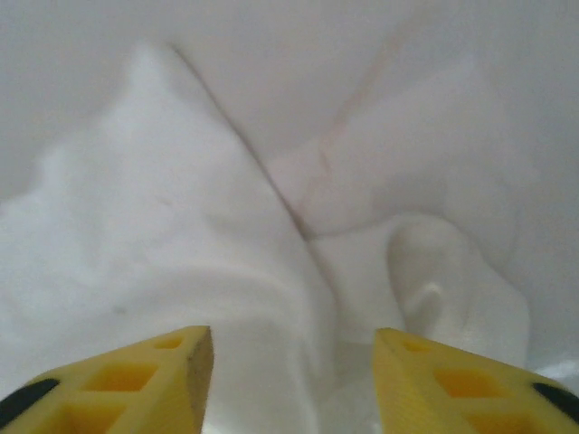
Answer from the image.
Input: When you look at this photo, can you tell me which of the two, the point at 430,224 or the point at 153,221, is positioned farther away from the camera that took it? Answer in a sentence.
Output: The point at 153,221 is more distant.
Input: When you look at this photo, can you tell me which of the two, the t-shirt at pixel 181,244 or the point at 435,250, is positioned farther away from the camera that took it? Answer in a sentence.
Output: The t-shirt at pixel 181,244 is more distant.
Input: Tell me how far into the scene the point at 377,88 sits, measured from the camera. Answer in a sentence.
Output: It's about 13.9 cm away.
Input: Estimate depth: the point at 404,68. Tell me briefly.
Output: Around 13.5 cm.
